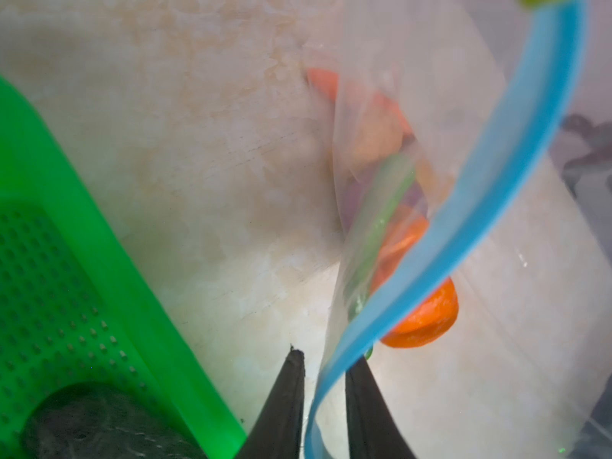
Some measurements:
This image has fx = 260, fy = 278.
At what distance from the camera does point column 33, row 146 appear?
12.0 centimetres.
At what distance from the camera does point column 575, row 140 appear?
39.6 centimetres.
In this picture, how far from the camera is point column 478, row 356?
27.3 centimetres.
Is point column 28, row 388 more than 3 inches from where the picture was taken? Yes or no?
Yes.
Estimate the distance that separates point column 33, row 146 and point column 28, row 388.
14.8 centimetres.
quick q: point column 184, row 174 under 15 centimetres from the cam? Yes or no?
No.
